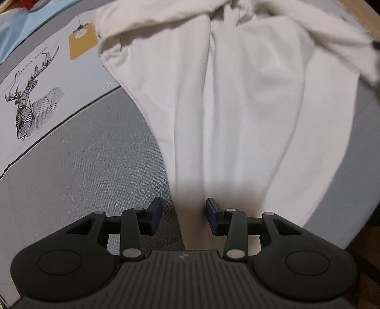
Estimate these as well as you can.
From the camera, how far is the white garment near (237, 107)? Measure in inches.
7.3
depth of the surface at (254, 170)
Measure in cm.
16.9
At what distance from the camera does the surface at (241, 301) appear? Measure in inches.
1.5
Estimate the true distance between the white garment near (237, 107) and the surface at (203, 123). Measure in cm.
4.6
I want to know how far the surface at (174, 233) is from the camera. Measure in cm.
16.3
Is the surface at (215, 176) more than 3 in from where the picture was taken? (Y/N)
Y.
